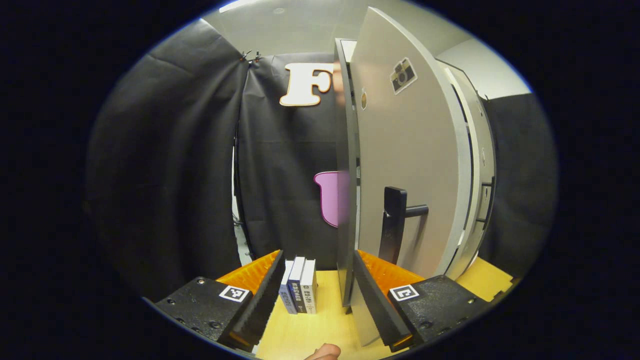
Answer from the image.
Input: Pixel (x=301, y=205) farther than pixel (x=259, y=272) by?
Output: 0.595 m
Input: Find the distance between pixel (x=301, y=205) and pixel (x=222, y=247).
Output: 0.416 m
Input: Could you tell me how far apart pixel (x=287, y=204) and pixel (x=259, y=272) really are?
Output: 0.599 m
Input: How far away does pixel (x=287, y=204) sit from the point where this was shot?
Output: 0.684 m
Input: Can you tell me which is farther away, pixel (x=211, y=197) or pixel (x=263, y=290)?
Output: pixel (x=211, y=197)
